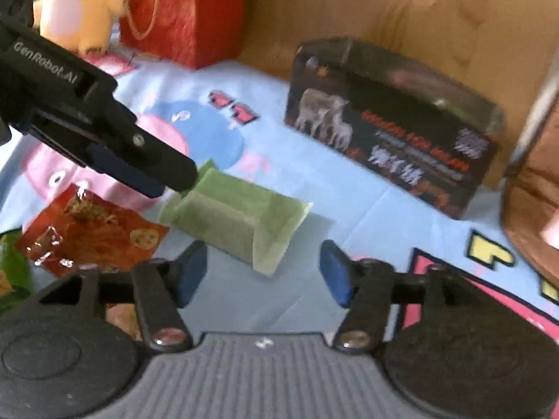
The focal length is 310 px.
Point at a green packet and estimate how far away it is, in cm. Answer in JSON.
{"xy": [252, 222], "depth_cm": 17.4}
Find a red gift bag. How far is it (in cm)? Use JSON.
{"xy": [185, 16], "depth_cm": 36.3}
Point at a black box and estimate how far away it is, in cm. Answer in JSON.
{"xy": [411, 124], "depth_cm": 22.4}
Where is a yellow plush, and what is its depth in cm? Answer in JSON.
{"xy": [77, 9], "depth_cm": 36.1}
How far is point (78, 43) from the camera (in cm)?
39.9
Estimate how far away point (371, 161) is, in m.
0.261
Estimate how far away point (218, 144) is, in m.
0.268
